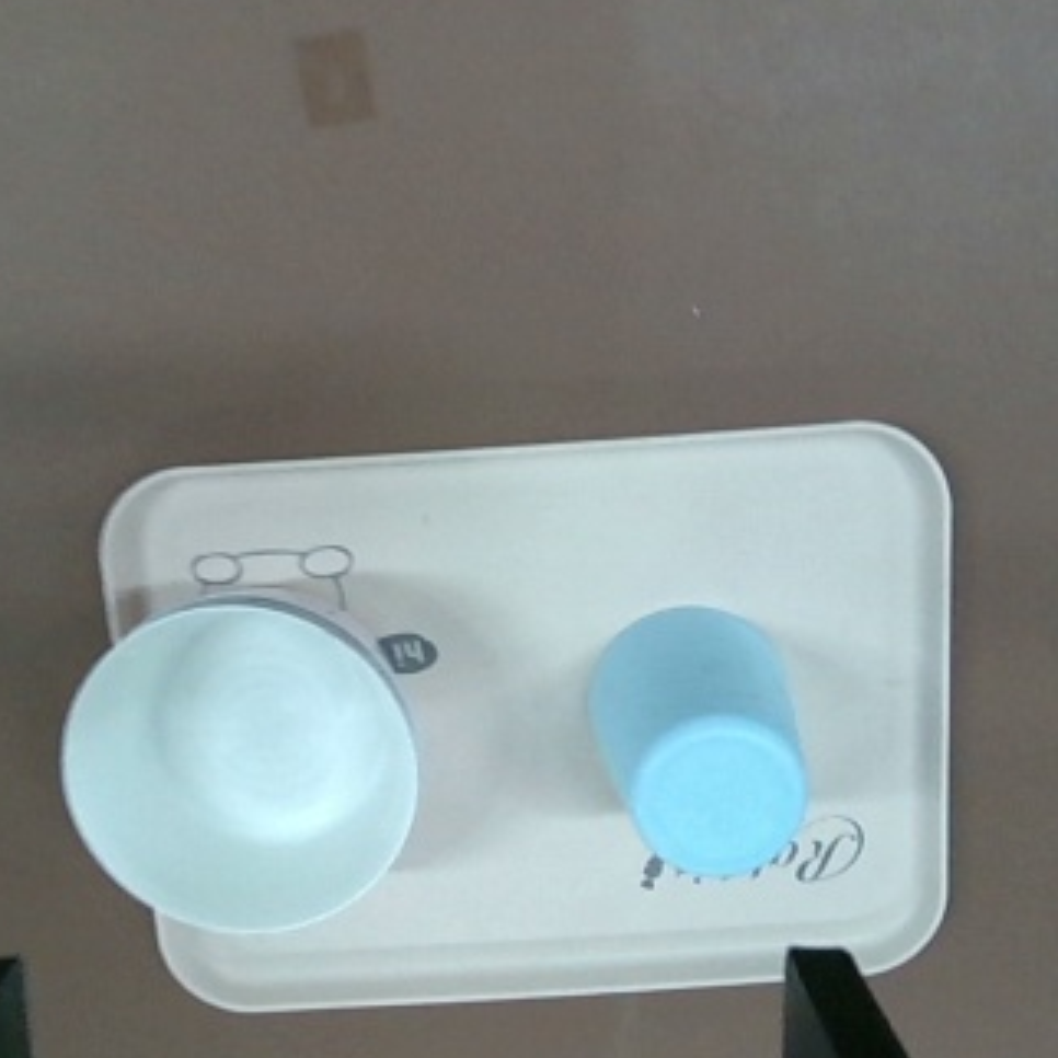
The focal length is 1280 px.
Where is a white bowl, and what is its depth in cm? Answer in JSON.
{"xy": [244, 767], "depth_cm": 46.9}
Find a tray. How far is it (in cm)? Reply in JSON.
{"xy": [517, 517], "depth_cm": 46.5}
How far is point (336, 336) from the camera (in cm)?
45.2
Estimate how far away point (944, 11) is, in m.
0.425
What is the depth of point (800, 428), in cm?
45.5
